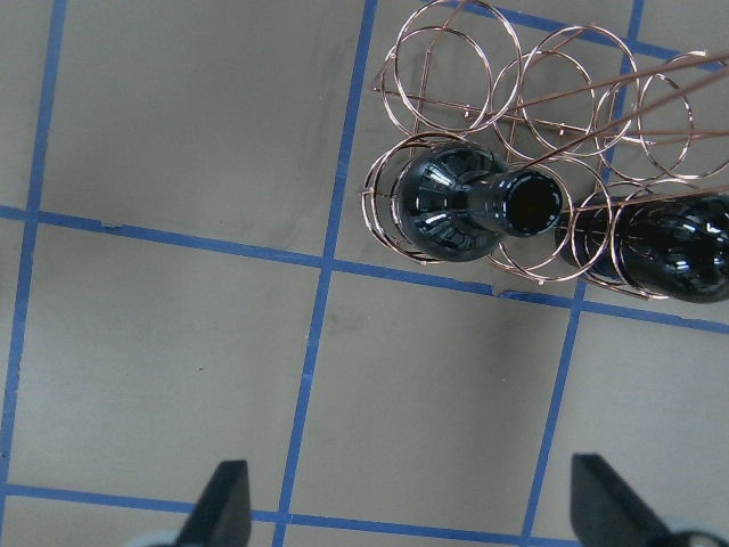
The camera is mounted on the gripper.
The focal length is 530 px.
Estimate, in the real 3D scene, the distance from the spot at (197,278) to the spot at (243,35). I need it in centimetres.

Estimated: 20.5 cm.

Tell me the distance from the viewpoint to the spot at (243,35). I need it in centimetres.

43.5 cm from the camera.

How far away does the spot at (354,91) sit from the point where this was shot in centimetres?

45.0 cm or so.

Tell me the distance between the spot at (354,91) and the spot at (228,237). I need it in centimetres.

It comes to 16.4 cm.

